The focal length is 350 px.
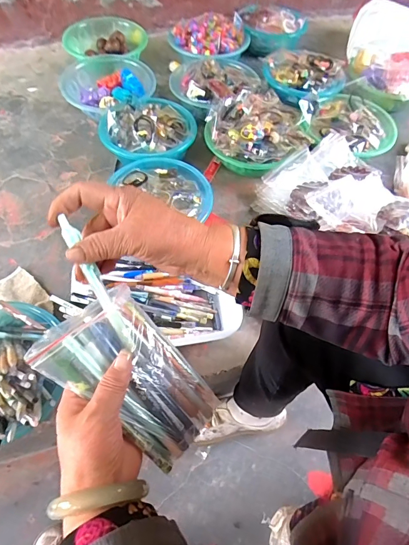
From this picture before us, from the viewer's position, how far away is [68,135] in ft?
3.292

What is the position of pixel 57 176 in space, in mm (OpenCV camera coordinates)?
(-351, -224, 893)

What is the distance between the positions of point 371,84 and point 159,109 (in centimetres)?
59.7

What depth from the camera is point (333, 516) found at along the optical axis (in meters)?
0.312

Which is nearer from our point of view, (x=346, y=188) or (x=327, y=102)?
(x=346, y=188)

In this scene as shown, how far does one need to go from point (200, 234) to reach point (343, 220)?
20.02 inches

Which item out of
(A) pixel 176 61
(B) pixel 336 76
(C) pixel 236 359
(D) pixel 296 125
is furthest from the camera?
(A) pixel 176 61

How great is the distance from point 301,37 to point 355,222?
78.8 centimetres

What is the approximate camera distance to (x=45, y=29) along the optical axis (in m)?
1.234

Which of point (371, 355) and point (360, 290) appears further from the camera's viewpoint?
point (371, 355)

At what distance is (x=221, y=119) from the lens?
894 mm

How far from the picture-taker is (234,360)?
2.109 feet

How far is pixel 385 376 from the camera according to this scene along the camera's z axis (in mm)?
396

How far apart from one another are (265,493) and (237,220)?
23.06 inches

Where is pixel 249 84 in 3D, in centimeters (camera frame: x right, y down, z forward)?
(12.2, -48.6, 98.0)

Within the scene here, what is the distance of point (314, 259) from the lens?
12.29 inches

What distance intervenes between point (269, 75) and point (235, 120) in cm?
25.9

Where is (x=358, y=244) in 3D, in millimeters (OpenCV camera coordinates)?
(144, -25, 327)

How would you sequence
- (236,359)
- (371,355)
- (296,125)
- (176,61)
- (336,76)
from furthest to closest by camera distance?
(176,61) > (336,76) > (296,125) > (236,359) > (371,355)

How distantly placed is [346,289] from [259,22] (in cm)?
120.8

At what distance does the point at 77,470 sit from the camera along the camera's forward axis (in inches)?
9.78

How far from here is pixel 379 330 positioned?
0.320 m

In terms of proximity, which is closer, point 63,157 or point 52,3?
point 63,157
